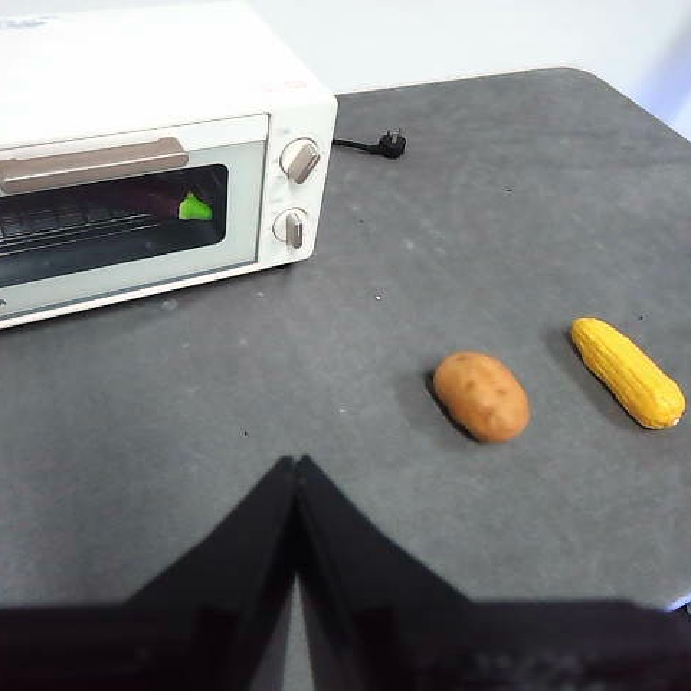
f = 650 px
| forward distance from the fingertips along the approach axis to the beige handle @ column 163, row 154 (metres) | 0.404 |
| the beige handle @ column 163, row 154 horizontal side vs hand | left |
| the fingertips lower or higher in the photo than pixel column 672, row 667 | higher |
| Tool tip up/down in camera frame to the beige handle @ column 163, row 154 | up |
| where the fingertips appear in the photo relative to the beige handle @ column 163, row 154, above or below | below |
